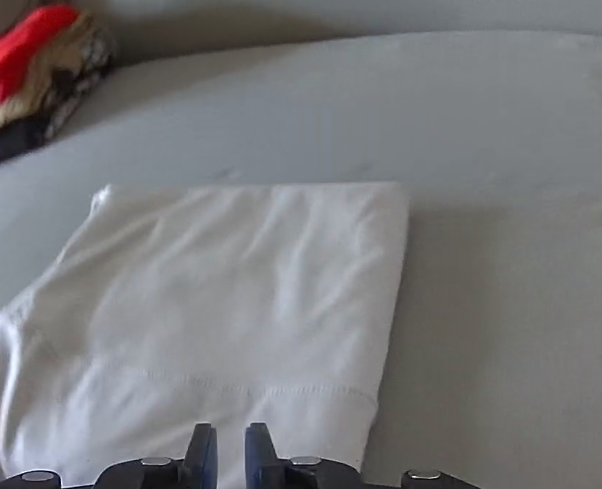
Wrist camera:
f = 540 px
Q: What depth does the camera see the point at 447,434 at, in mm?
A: 217 mm or so.
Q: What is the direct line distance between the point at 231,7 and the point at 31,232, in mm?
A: It's about 414 mm.
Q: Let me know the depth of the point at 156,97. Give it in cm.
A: Around 59.6 cm.
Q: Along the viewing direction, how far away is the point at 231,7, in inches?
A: 26.5 in.
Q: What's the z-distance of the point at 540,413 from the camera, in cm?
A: About 21.0 cm.
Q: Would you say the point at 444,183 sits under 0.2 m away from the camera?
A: no
